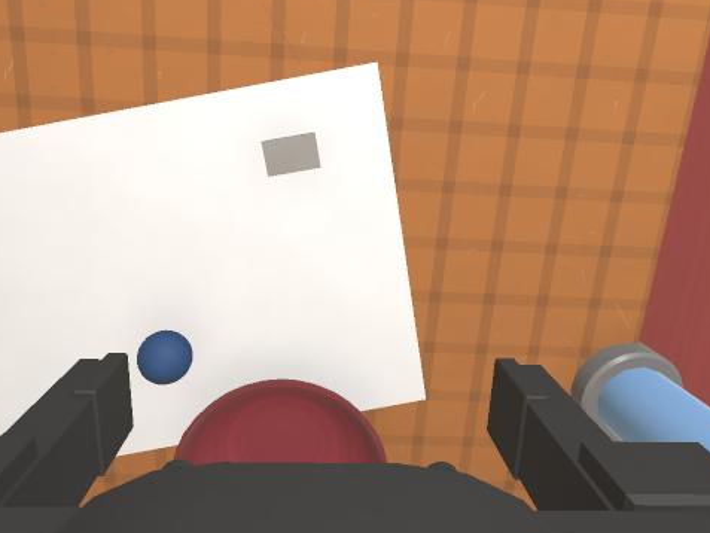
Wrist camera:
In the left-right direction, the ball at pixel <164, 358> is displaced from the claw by 11.5 centimeters to the left.
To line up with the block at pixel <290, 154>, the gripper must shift left.
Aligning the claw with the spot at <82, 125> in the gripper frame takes 17.5 centimeters to the left and 6.6 centimeters up.
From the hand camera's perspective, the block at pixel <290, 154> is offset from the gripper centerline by 4.7 centimeters up.
